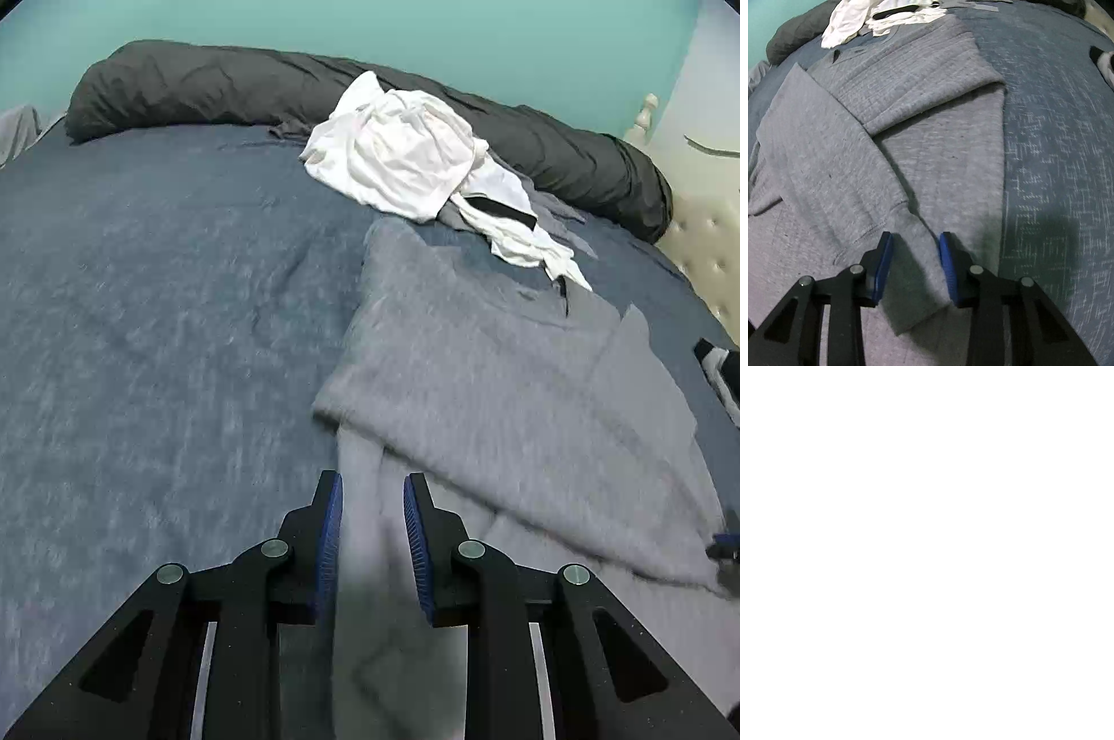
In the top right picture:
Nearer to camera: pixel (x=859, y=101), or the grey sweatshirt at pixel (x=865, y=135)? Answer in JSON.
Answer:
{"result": "grey sweatshirt at pixel (x=865, y=135)"}
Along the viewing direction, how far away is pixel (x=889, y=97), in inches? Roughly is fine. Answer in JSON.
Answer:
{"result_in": 7}
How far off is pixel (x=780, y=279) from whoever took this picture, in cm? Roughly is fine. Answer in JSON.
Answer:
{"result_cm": 13}
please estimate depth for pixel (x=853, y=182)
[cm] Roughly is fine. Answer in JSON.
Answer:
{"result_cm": 14}
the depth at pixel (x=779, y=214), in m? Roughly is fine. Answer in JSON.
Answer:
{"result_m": 0.16}
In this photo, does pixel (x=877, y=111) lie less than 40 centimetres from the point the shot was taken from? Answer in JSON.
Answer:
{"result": true}
